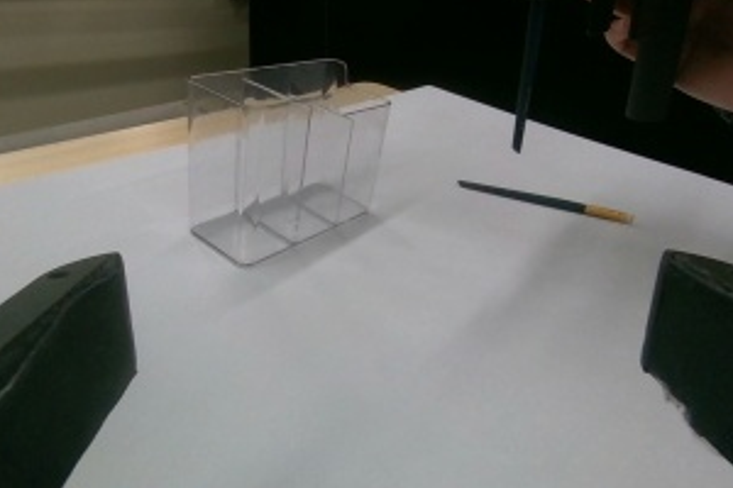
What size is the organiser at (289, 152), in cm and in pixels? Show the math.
True span ≈ 12.3 cm
Opposite edges: (289, 64), (289, 247)
Span in the image = 247 - 64 = 183 px
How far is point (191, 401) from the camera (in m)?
0.234
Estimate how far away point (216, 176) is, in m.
0.310
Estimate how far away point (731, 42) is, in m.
0.305
